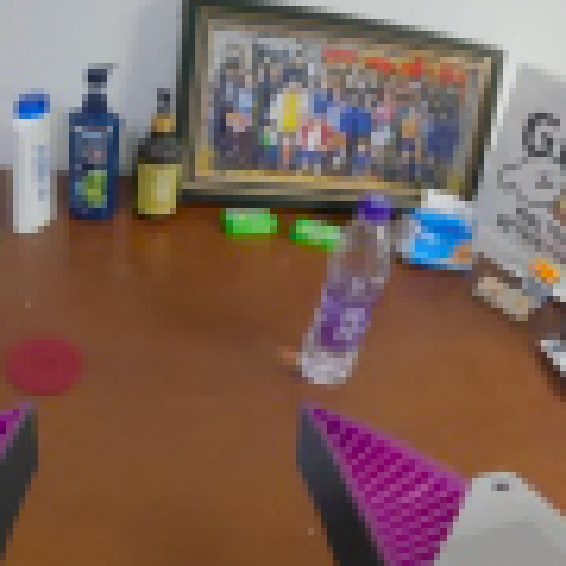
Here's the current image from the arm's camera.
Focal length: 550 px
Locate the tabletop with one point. <128, 449>
